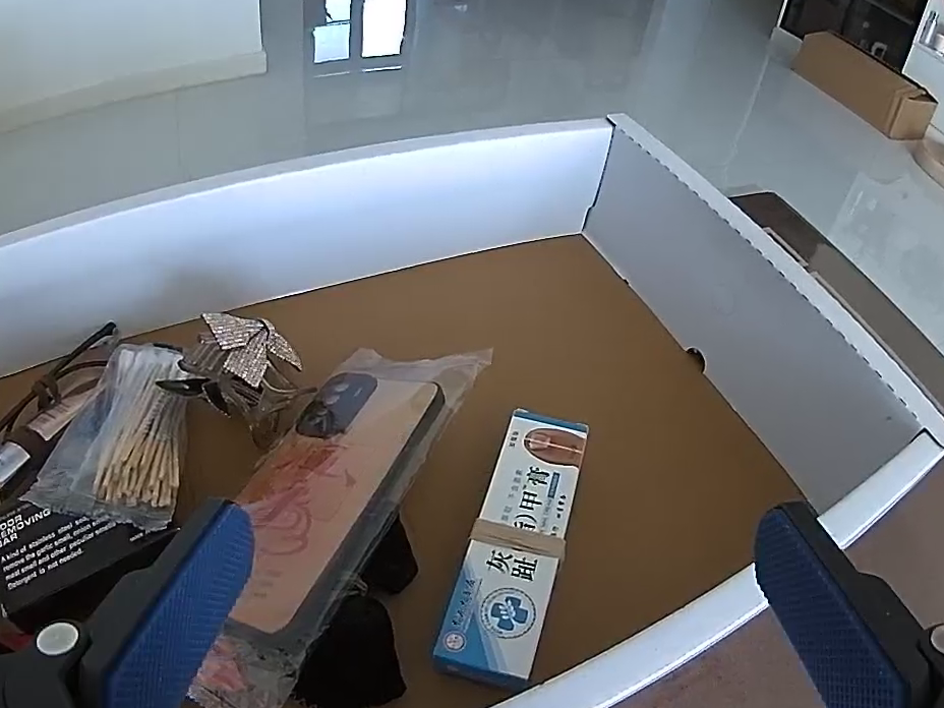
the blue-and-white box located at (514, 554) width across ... 40 mm.
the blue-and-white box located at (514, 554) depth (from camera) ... 259 mm.
